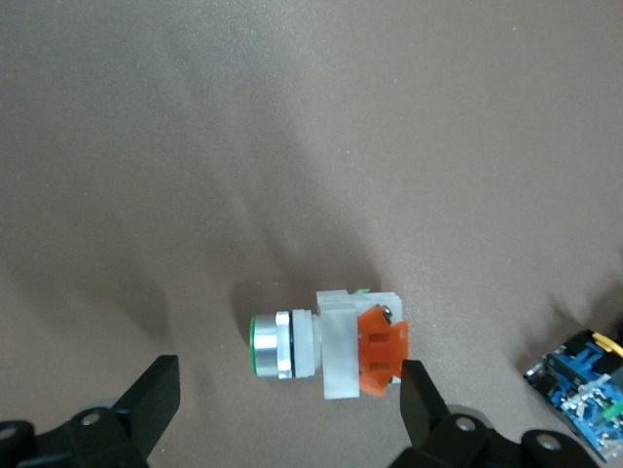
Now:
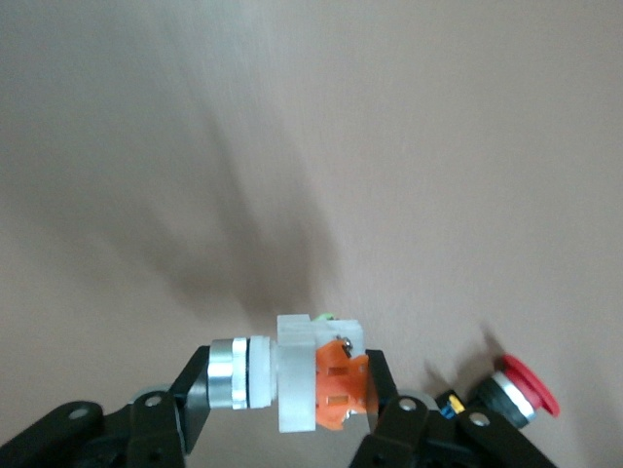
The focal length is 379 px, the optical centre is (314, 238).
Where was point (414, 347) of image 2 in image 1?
[536, 278]
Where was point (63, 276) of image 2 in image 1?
[119, 203]
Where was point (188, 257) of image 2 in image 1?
[261, 175]
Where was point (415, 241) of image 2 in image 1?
[532, 144]
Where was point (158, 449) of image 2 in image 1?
on the gripper
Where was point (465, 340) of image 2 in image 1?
[600, 268]
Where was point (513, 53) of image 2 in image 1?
out of view
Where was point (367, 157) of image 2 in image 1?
[470, 41]
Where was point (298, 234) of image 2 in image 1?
[390, 141]
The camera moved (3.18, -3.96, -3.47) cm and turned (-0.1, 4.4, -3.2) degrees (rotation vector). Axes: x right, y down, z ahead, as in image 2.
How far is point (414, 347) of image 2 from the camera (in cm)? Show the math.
Same point in image 1: (536, 278)
Lens distortion: small
Without the rotation = (536, 278) rotated by (0.1, -4.4, 3.2) degrees = (496, 287)
Disparity in x = 496 - 414 = 82 px
Pixels from centre = 496 - 314 = 182 px
Depth = (focal length * move right - pixels from centre * move ahead) / disparity = (379 * 3.18 - 182 * (-3.47)) / 82 = (1205.22 - (-631.54)) / 82 = 1836.76 / 82 = 22.4 cm
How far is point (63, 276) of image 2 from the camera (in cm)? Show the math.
Same point in image 1: (119, 203)
Lens distortion: small
Without the rotation = (119, 203) rotated by (0.1, -4.4, 3.2) degrees = (83, 189)
Disparity in y = 189 - 276 = -87 px
Pixels from centre = 189 - 238 = -49 px
Depth = (focal length * move down - pixels from centre * move ahead) / disparity = (379 * (-3.96) - (-49) * (-3.47)) / (-87) = (-1500.84 - 170.03) / (-87) = -1670.87 / (-87) = 19.2 cm
